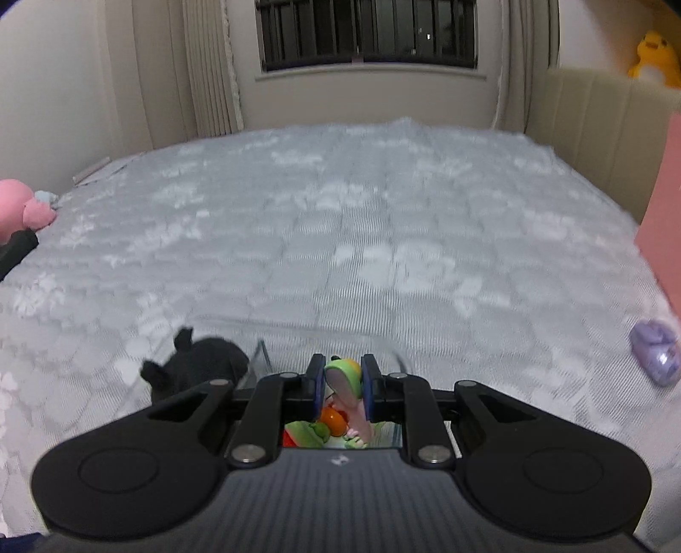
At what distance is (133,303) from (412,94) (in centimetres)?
188.9

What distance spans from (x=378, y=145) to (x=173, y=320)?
68.9 centimetres

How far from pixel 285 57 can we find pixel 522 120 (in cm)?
153.0

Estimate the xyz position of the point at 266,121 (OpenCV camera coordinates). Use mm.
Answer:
(-485, -1095, 1854)

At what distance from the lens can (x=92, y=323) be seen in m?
0.32

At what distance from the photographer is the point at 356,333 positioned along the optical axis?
28.6 cm

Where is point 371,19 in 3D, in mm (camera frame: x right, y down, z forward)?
(201, -1680, 1455)

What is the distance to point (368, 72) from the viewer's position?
1603mm

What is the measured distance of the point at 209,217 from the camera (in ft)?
1.69

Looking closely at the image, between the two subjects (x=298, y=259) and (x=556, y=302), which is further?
(x=298, y=259)

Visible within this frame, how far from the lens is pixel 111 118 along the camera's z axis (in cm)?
113.9

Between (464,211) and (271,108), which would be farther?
(271,108)

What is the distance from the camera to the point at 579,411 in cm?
19.4

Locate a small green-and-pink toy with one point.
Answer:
(346,385)

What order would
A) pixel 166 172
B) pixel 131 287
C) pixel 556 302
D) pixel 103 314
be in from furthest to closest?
pixel 166 172 > pixel 131 287 > pixel 103 314 > pixel 556 302

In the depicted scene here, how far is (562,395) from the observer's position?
0.688 feet

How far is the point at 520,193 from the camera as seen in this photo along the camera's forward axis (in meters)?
0.52

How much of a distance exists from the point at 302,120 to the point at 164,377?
2.00 metres
